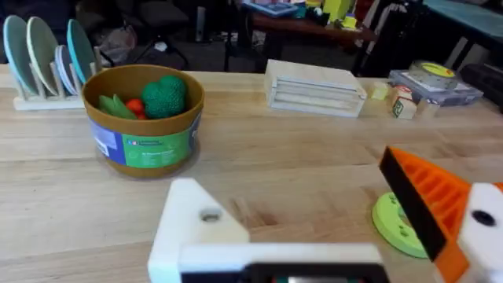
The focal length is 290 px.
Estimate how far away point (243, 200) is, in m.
0.364
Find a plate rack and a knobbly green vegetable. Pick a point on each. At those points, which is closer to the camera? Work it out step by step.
Plate rack: at (49, 103), depth ≈ 43.9 cm
Knobbly green vegetable: at (163, 93), depth ≈ 35.9 cm
Comparison: 35.9 < 43.9
Answer: knobbly green vegetable
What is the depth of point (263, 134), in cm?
48.3
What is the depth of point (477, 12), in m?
2.110
